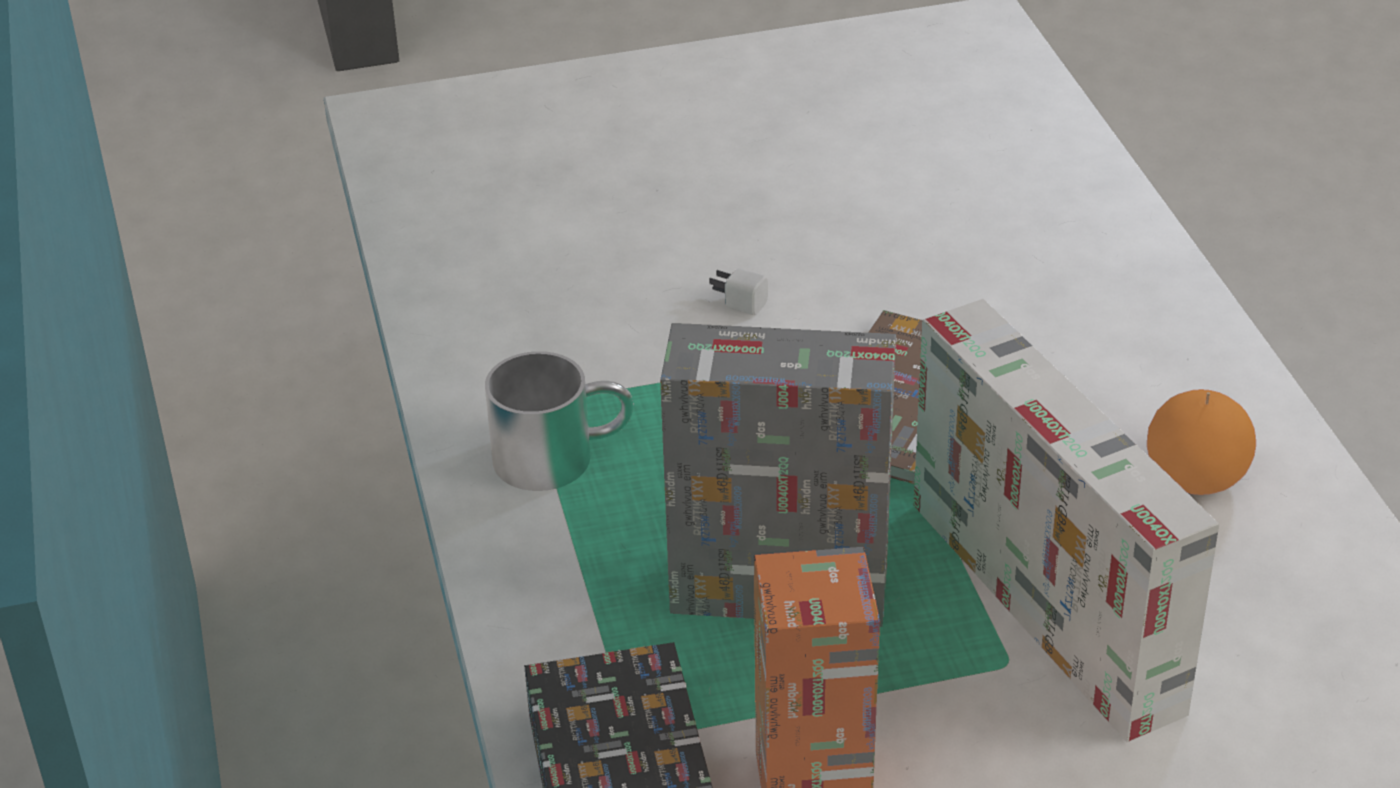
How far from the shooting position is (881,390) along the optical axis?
1547 millimetres

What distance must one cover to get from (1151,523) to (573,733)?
40.3 cm

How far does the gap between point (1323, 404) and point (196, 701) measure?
1411 mm

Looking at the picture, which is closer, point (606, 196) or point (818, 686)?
point (818, 686)

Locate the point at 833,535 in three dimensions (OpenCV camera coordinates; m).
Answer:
(0.094, 0.099, 1.634)

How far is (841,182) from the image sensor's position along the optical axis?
7.000ft

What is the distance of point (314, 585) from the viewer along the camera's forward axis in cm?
262.0

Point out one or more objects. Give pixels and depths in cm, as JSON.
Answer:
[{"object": "box", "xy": [815, 669], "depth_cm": 145.1}]

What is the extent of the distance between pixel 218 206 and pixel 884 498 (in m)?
1.82

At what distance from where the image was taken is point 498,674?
5.438ft

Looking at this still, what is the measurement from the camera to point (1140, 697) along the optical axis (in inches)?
61.78

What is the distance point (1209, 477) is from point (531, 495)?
518mm

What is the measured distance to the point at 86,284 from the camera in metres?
1.73

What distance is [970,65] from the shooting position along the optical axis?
7.507 ft

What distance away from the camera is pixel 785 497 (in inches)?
63.63

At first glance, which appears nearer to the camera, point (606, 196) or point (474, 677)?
point (474, 677)

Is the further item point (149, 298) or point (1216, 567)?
point (149, 298)

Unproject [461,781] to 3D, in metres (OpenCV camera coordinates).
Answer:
(-0.245, 0.398, 2.389)
